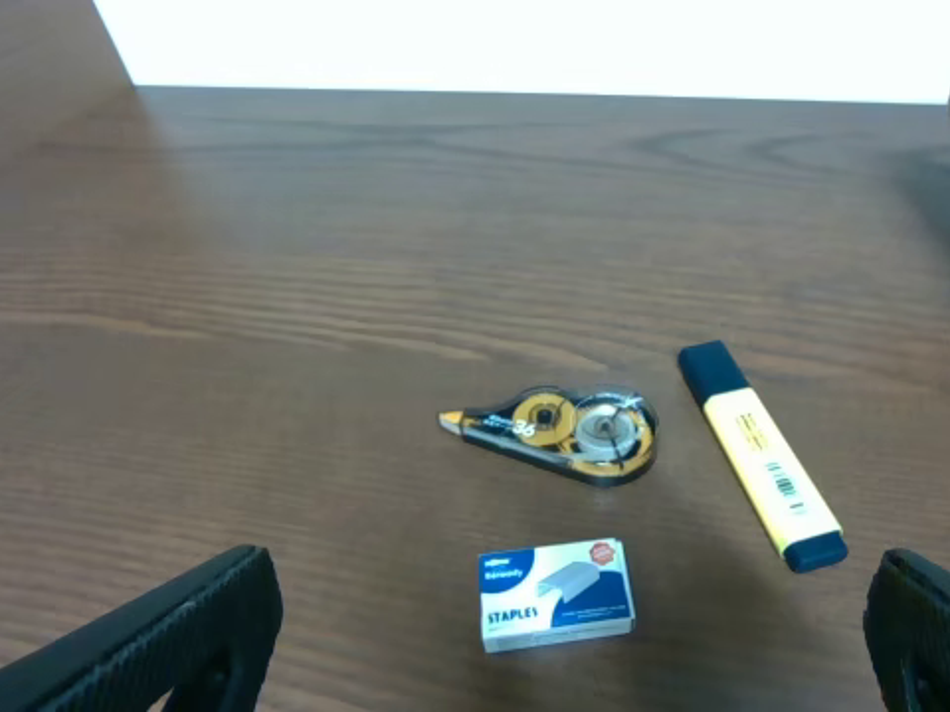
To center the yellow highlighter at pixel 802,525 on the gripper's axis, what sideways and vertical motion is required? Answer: You'd move 3.5 inches to the right and 3.6 inches down.
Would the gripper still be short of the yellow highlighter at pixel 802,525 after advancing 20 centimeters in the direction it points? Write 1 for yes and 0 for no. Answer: 0
